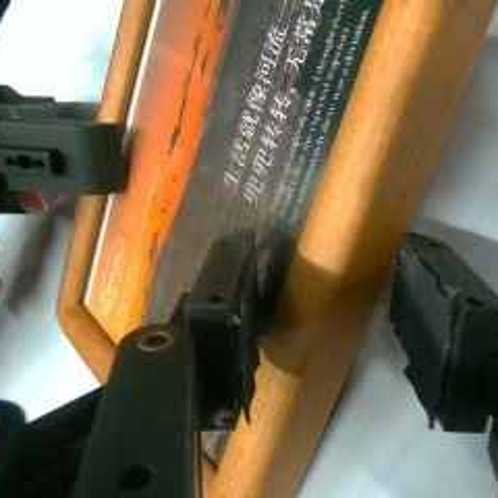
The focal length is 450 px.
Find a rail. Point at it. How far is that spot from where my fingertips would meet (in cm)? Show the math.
Where the fingertips would meet: pixel (316, 283), depth ≈ 11.2 cm
Rail: pixel (362, 237), depth ≈ 9.4 cm
Forward = object depth - fingertip depth = 9.4 - 11.2 = -1.8 cm
Right of the fingertips ≈ 0.8 cm
Down from the fingertips ≈ -1.1 cm
Total distance = √(forward² + right² + down²) = √((-1.8)² + 0.8² + (-1.1)²) = 2.3 cm
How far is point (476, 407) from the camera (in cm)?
7.4
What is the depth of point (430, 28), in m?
0.084
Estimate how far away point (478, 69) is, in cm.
12.6
